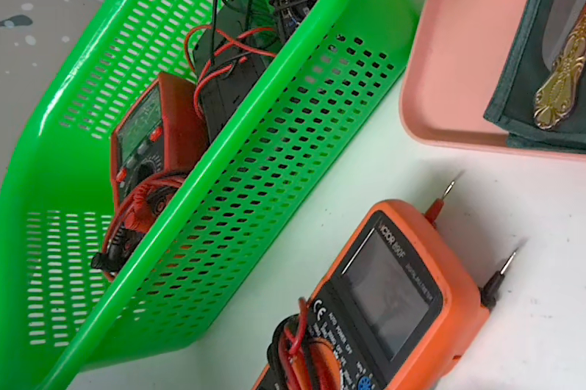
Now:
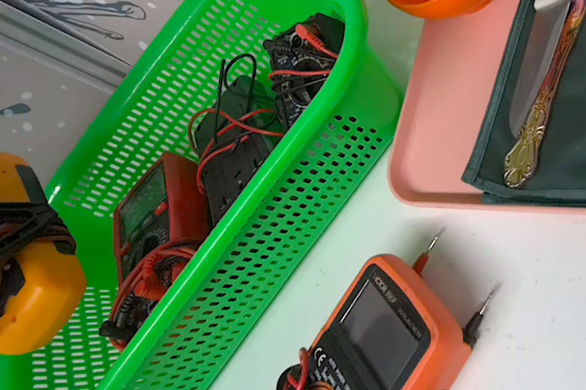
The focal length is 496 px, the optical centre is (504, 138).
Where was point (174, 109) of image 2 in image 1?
[169, 24]
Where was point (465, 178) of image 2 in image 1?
[488, 115]
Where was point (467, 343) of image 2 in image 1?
[485, 306]
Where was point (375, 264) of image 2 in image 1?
[381, 210]
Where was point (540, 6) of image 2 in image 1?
out of view
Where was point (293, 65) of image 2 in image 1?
out of view
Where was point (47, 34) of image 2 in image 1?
out of view
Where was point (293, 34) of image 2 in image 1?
out of view
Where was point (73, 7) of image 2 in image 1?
out of view
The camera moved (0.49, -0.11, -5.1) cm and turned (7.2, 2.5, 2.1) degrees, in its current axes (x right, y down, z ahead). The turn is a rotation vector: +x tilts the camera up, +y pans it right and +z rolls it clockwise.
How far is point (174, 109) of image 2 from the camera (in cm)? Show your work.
Same point in image 1: (169, 24)
Lens distortion: small, but non-square pixels can throw off triangulation
Depth by eye ≈ 47.9 cm
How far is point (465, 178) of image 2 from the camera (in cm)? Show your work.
Same point in image 1: (488, 115)
Lens distortion: small
With the camera's turn undone = (488, 115) rotated by (-7.2, -2.5, -2.1) degrees = (467, 178)
Shift in x = 467 - 465 = 2 px, too small to triangulate
Depth by eye ≈ 32.2 cm
